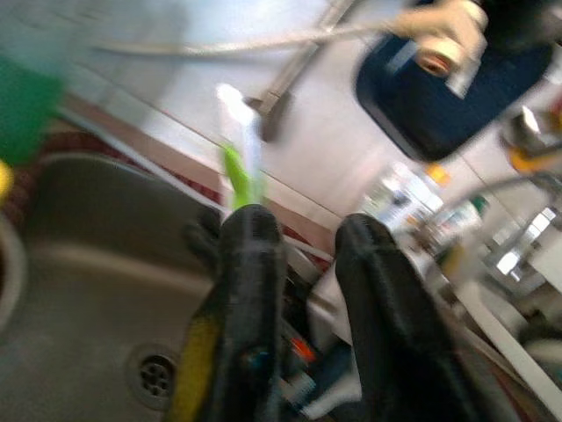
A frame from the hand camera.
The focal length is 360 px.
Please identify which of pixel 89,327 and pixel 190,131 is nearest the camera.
pixel 89,327
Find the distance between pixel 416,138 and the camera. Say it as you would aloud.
five hundred seventy-three millimetres
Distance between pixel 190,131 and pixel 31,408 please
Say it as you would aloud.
three hundred forty-three millimetres
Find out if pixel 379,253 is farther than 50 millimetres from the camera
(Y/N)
Y
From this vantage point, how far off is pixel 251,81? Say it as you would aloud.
four hundred sixty-six millimetres
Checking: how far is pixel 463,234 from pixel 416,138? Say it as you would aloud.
two hundred fifty-two millimetres
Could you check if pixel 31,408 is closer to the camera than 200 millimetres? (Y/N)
N
